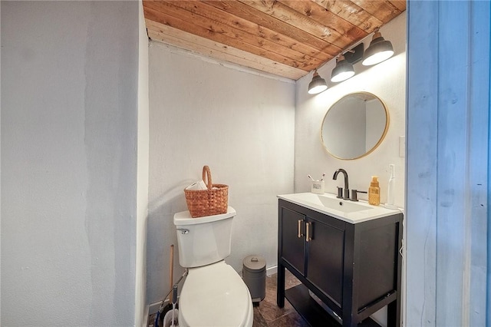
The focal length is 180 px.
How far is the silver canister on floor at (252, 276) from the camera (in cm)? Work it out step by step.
Edge pixels: (254, 254), (254, 304)
Real span ≈ 39.0 cm
Span in the image = 304 − 254 = 50 px
Depth = focal length × real span / span in the image = 180 × 39.0 / 50 = 140.4 cm
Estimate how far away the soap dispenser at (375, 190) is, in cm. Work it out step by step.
Edge pixels: (374, 176), (374, 205)
Real span ≈ 19.3 cm
Span in the image = 205 − 176 = 29 px
Depth = focal length × real span / span in the image = 180 × 19.3 / 29 = 119.8 cm
